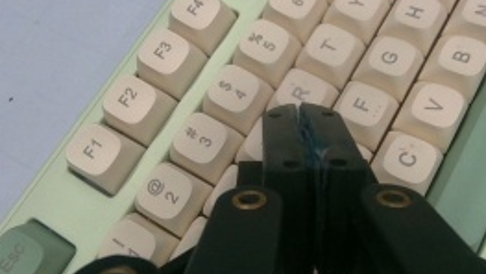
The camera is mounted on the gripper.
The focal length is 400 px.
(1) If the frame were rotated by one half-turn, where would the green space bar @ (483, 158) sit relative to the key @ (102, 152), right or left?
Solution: left
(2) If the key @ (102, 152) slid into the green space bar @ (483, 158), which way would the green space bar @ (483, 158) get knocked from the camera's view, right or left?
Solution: right
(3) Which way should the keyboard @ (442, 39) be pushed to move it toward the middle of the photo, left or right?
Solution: left
